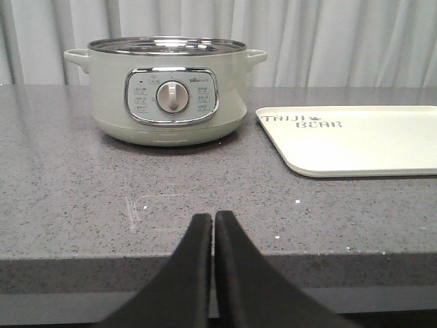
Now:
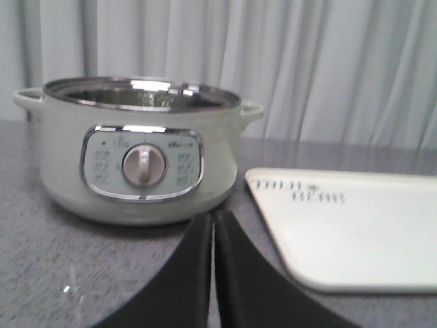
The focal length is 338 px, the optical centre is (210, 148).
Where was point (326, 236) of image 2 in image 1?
[320, 148]
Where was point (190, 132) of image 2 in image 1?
[205, 70]
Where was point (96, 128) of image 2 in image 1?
[134, 71]
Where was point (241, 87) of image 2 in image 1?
[251, 41]
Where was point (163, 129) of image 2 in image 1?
[184, 68]
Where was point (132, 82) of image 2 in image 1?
[155, 41]
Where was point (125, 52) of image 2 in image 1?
[145, 17]
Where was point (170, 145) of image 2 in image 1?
[191, 80]
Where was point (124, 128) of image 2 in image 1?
[154, 69]
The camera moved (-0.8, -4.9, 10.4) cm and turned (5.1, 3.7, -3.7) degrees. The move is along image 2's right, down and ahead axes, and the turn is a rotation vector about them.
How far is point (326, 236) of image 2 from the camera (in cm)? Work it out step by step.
Same point in image 1: (320, 148)
Lens distortion: small
With the camera's turn undone = (320, 148) rotated by (-5.1, -3.7, 3.7) degrees = (296, 184)
Disparity in y = 184 - 236 = -52 px
Pixels from centre = 184 - 148 = 36 px
Depth = (focal length * move down - pixels from centre * move ahead) / disparity = (338 * (-4.9) - 36 * 10.4) / (-52) = (-1656.2 - 374.4) / (-52) = -2030.6 / (-52) = 39.0 cm
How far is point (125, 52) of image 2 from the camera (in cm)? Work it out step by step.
Same point in image 1: (145, 17)
Lens distortion: small
With the camera's turn undone = (145, 17) rotated by (-5.1, -3.7, 3.7) degrees = (132, 45)
Disparity in x = 132 - 125 = 7 px, too small to triangulate
Estimated depth ≈ 73.8 cm
